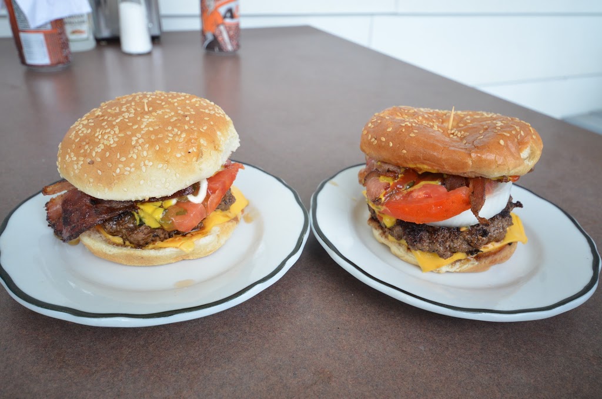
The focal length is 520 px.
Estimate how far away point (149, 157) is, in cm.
32.0
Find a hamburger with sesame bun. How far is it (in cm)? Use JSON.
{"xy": [149, 180], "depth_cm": 31.9}
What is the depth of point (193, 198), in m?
0.345
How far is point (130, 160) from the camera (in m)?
0.318
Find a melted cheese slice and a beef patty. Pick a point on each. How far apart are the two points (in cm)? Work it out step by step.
Melted cheese slice: pixel (195, 235), depth ~ 34.7 cm
Beef patty: pixel (451, 234), depth ~ 35.0 cm
Offset in the image plane ~ 17.3 cm
Depth offset = 35.0 - 34.7 = 0.3 cm
Total distance = sqrt(offset in the image plane**2 + depth offset**2) = sqrt(17.3**2 + 0.3**2) = 17.3 cm
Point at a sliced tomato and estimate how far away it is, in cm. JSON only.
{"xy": [427, 203], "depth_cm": 33.7}
